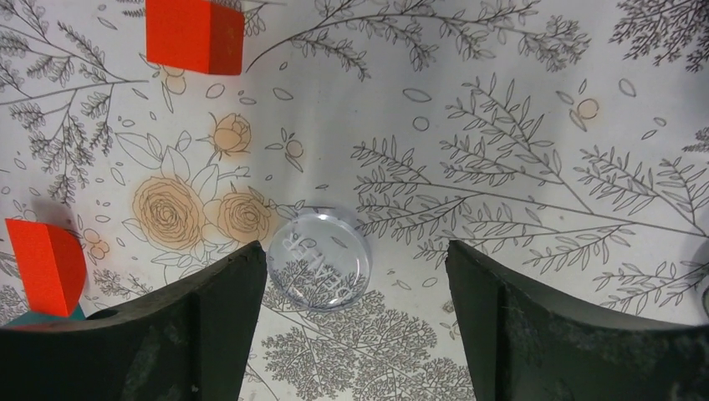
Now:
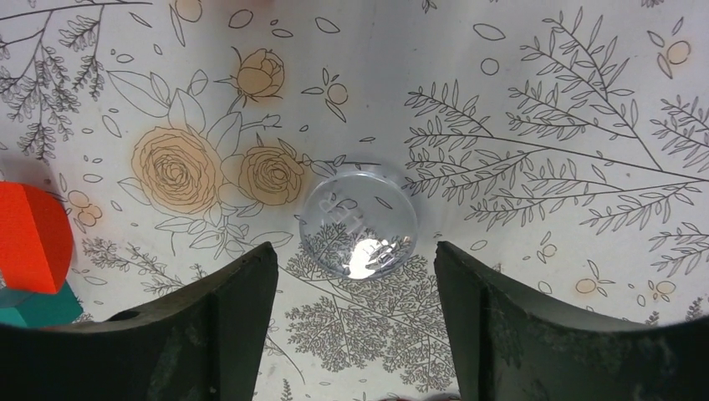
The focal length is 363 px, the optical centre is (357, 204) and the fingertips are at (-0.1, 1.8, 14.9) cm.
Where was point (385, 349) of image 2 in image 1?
[354, 380]
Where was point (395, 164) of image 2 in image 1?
[347, 208]
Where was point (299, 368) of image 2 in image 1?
[277, 396]
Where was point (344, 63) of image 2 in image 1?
[298, 123]
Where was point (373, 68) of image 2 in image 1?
[322, 127]
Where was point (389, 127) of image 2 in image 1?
[339, 176]
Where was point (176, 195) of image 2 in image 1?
[168, 234]
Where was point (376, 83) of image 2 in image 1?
[326, 139]
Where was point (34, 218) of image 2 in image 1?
[54, 251]
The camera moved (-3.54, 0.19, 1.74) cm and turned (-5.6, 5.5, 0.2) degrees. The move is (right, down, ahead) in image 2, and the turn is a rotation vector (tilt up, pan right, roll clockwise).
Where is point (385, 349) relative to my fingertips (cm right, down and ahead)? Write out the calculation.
Same point in image 1: (354, 380)
Lens distortion: small
Corrected for the turn = (354, 380) rotated by (5.6, -5.5, -0.2) degrees = (320, 339)
Parallax in x = 320 - 385 = -65 px
Pixels from centre = 320 - 357 = -37 px
Depth = (focal length * move right - pixels from centre * move ahead) / parallax = (363 * (-3.54) - (-37) * 1.74) / (-65) = (-1285.02 - (-64.38)) / (-65) = -1220.64 / (-65) = 18.8 cm
Right of the camera = (x - centre x) * depth / focal length = (385 - 357) * 18.8 / 363 = 1.5 cm
Down from the camera = (y - centre y) * depth / focal length = (349 - 204) * 18.8 / 363 = 7.5 cm
From the fingertips = (right, down, depth) - fingertips = (1.5, 7.5, 18.8) - (-0.1, 1.8, 14.9) = (1.6, 5.7, 3.9) cm
Between the fingers? no
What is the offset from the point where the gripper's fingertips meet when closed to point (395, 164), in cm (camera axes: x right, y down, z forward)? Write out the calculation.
Same point in image 1: (347, 208)
Lens distortion: small
Corrected for the turn = (347, 208) rotated by (5.6, -5.5, -0.2) degrees = (312, 172)
Parallax in x = 312 - 395 = -83 px
Pixels from centre = 312 - 357 = -45 px
Depth = (focal length * move right - pixels from centre * move ahead) / parallax = (363 * (-3.54) - (-45) * 1.74) / (-83) = (-1285.02 - (-78.3)) / (-83) = -1206.72 / (-83) = 14.5 cm
Right of the camera = (x - centre x) * depth / focal length = (395 - 357) * 14.5 / 363 = 1.5 cm
Down from the camera = (y - centre y) * depth / focal length = (164 - 204) * 14.5 / 363 = -1.6 cm
From the fingertips = (right, down, depth) - fingertips = (1.5, -1.6, 14.5) - (-0.1, 1.8, 14.9) = (1.6, -3.4, -0.4) cm
Between the fingers? no
